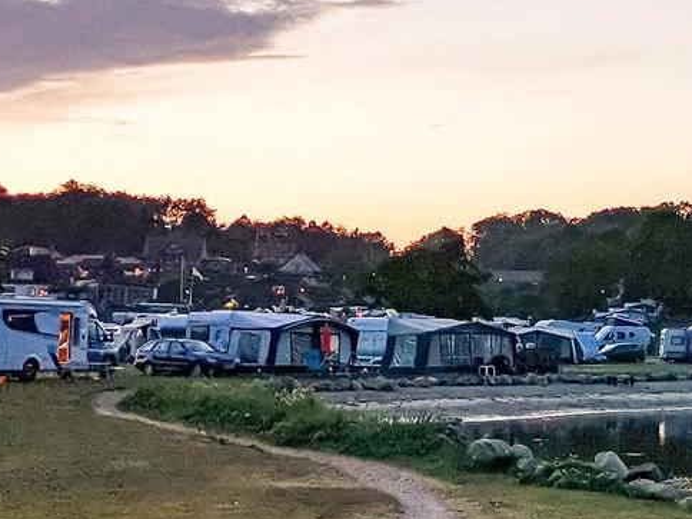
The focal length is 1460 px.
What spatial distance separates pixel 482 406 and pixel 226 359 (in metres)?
9.93

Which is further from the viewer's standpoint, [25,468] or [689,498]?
[25,468]

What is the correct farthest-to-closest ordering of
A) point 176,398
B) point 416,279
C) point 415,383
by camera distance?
point 416,279
point 415,383
point 176,398

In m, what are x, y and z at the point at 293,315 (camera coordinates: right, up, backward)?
(-1.75, -1.95, -51.96)

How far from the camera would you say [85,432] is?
2642 cm

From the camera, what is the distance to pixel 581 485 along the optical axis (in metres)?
18.9

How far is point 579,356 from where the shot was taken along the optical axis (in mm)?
66343

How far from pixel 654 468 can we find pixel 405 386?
86.4ft

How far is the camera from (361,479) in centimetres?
2025

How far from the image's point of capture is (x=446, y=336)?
54.1 m

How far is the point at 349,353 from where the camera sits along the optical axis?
52890 mm

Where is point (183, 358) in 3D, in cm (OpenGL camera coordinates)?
(-515, -323, -4900)

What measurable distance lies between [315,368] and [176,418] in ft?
66.9

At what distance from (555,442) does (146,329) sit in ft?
90.2

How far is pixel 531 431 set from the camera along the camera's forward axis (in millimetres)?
37646

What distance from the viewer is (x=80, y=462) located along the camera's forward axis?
21475 mm

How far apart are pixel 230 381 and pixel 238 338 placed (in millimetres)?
6755

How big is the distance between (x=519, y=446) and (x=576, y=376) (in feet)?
106

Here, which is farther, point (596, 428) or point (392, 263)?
point (392, 263)

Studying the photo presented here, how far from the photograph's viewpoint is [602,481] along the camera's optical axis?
18847mm

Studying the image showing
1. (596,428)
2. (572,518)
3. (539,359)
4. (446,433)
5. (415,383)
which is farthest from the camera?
(539,359)

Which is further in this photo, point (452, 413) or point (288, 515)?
point (452, 413)

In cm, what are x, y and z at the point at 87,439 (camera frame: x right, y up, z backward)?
(-416, -298, -2505)
